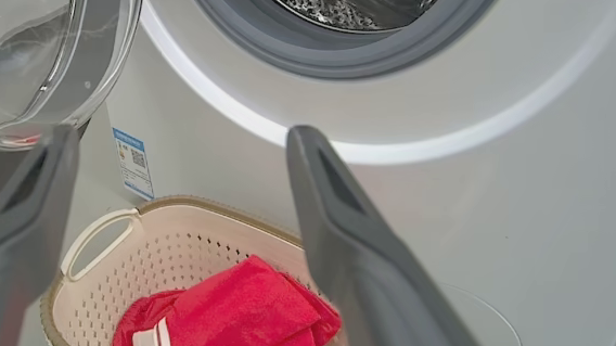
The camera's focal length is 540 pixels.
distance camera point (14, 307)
Roughly 7.6 centimetres.
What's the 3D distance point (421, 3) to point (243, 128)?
Looks like 21.0 centimetres.
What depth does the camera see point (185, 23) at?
I'd say 54.9 centimetres.
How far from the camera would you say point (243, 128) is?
Depth: 56.1 centimetres.
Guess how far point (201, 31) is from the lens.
Roughly 54.6 centimetres from the viewpoint.
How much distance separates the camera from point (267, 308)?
About 52.5 centimetres from the camera.
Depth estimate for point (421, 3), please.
Roughly 44.9 centimetres from the viewpoint.
